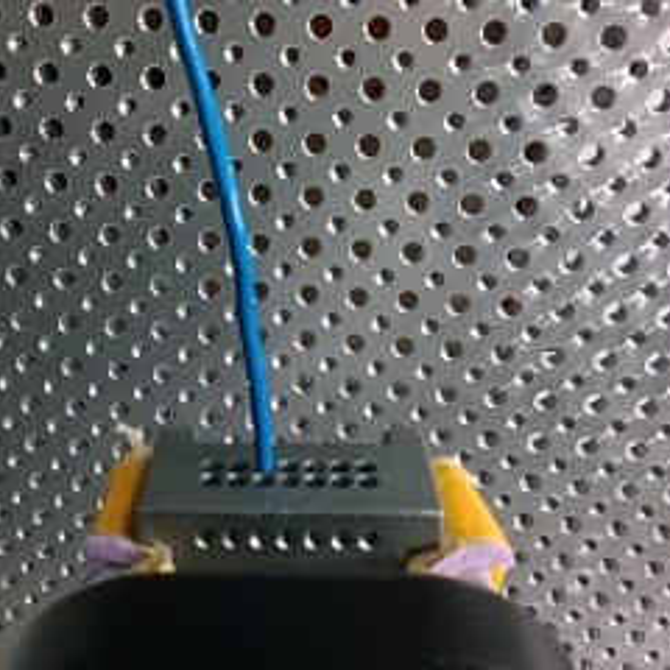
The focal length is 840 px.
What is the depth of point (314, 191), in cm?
32.5
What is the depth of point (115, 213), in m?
0.333
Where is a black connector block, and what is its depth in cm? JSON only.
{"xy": [286, 489], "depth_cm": 11.6}
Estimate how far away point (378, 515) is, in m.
0.112
